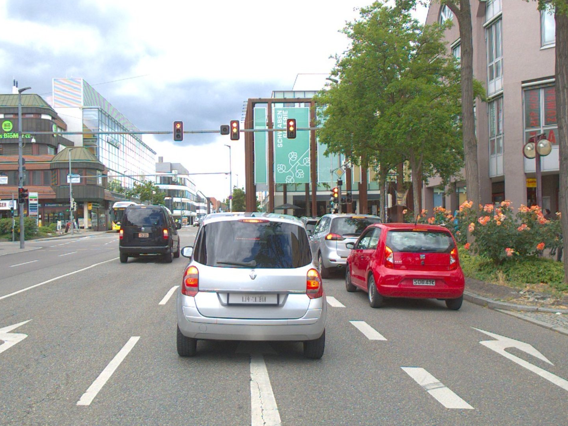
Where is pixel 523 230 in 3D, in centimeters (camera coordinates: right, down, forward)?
(533, 37, 1451)

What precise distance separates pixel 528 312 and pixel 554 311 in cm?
39

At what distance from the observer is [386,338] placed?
27.8ft

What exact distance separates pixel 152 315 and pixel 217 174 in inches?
2194

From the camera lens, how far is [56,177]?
71332 mm

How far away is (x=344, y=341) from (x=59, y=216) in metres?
74.4

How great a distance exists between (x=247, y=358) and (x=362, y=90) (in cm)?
1838

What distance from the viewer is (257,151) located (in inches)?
2556

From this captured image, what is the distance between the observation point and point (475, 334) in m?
8.89

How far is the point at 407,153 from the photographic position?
25.9m

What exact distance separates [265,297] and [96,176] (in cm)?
6866

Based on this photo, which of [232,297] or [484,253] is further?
[484,253]

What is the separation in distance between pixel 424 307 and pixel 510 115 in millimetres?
21520

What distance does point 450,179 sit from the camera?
31.4 meters

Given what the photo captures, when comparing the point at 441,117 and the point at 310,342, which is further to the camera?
the point at 441,117

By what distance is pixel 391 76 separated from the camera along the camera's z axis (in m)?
23.8

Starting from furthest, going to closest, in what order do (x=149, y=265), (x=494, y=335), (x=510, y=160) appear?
1. (x=510, y=160)
2. (x=149, y=265)
3. (x=494, y=335)

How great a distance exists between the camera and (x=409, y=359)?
7.11m

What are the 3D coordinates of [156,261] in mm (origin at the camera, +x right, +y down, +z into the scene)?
(-4279, 1575, 21335)

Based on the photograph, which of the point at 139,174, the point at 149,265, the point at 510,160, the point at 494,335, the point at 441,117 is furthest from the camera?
the point at 139,174

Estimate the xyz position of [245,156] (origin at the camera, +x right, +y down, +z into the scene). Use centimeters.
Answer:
(-473, -659, 7843)

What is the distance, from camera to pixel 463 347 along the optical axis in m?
7.97

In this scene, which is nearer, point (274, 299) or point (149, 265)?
point (274, 299)
